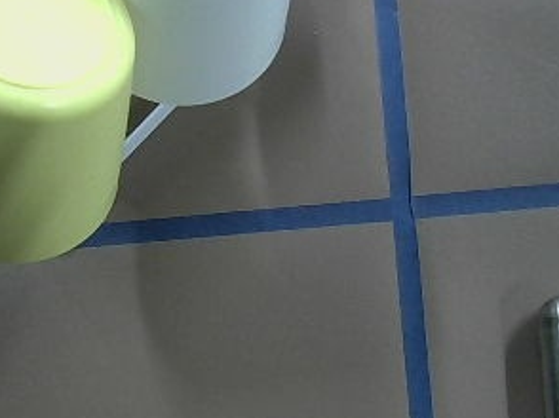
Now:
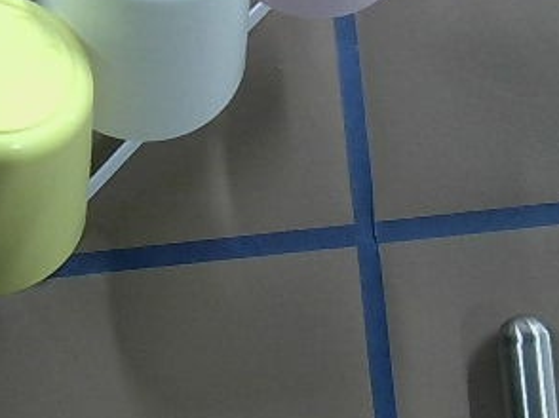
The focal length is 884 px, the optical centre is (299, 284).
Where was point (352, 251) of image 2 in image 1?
[388, 226]
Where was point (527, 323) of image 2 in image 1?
out of view
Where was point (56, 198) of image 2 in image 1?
[92, 161]
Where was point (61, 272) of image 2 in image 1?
[90, 242]
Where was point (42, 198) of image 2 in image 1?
[79, 160]
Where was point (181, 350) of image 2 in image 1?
[210, 325]
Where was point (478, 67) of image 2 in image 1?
[522, 37]
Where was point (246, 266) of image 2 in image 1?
[278, 240]
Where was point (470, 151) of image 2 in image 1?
[512, 124]
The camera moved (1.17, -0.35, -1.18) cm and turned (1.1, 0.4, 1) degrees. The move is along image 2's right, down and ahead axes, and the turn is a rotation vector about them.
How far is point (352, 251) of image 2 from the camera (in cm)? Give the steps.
Match in image 1: (388, 226)
Lens distortion: small
With the camera's turn undone = (388, 226) rotated by (-1.1, -0.4, -1) degrees = (381, 242)
Shift in x = 381 − 352 = 29 px
Pixels from centre = 381 − 299 = 82 px
Depth = (focal length × move right − pixels from centre × move ahead) / shift = (884 × 1.17 − 82 × (-1.18)) / 29 = (1034.28 − (-96.76)) / 29 = 1131.04 / 29 = 39.0 cm
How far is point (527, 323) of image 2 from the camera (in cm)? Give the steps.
Match in image 1: out of view, so can't triangulate
Depth by eye ≈ 37.0 cm
